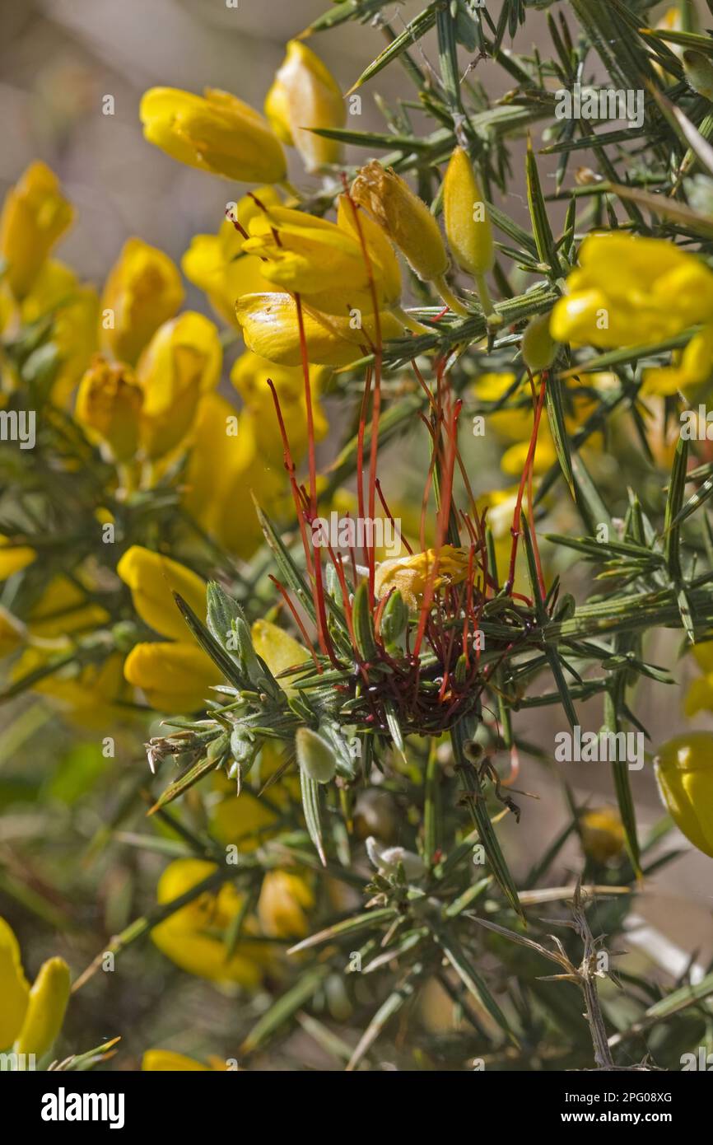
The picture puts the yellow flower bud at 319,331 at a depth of 13 centimetres.
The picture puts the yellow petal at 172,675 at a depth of 16 centimetres.
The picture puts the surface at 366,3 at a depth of 15 centimetres.
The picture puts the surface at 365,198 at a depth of 13 centimetres.
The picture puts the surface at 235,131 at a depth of 16 centimetres.
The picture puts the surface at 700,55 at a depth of 14 centimetres.
